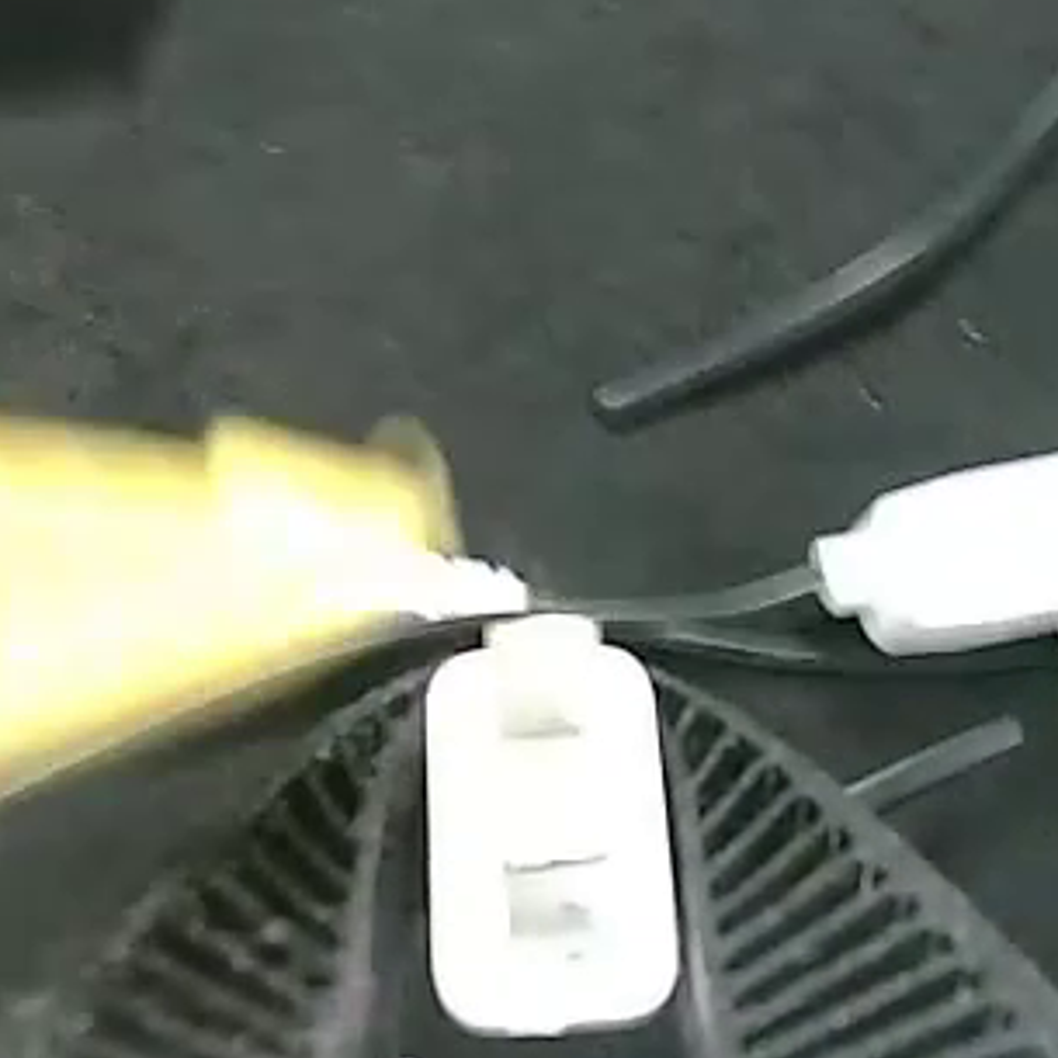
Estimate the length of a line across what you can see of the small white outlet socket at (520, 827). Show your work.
True span ~ 1.7 cm
Opposite edges: (428, 827), (667, 827)
Span in the image = 667 - 428 = 239 px
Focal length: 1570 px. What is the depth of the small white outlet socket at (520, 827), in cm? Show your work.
Distance from the camera = focal length * true span / span in the image = 1570 * 1.7 / 239 = 11.2 cm
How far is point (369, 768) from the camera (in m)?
0.116
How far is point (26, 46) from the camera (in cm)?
10.8
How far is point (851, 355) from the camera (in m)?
0.272
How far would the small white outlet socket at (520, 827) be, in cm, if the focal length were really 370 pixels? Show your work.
Distance from the camera = focal length * true span / span in the image = 370 * 1.7 / 239 = 2.6 cm
